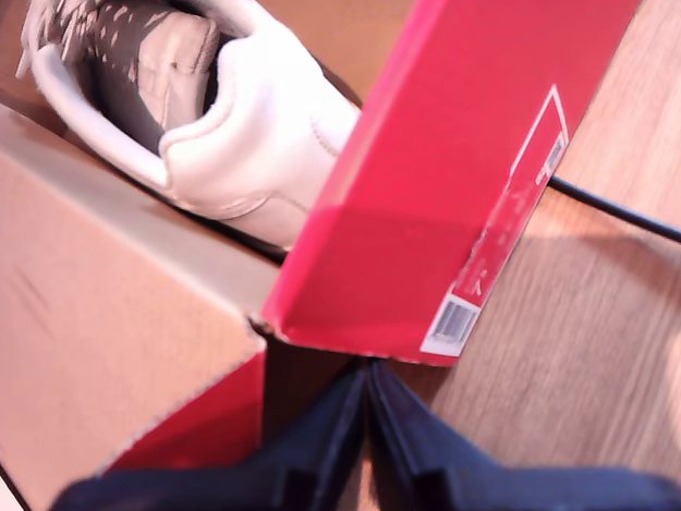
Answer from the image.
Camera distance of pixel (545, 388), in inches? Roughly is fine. 7 in
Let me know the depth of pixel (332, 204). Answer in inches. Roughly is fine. 3 in
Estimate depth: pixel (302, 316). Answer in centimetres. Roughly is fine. 9 cm
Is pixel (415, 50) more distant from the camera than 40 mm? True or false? true
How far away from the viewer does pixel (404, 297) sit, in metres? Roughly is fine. 0.11 m
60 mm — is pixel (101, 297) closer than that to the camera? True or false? false
